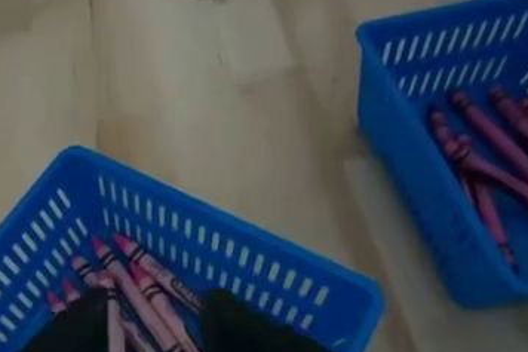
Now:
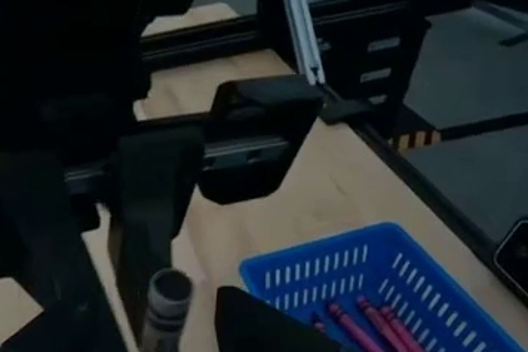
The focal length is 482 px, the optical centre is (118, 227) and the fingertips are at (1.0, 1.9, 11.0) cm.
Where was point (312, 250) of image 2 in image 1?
[452, 15]
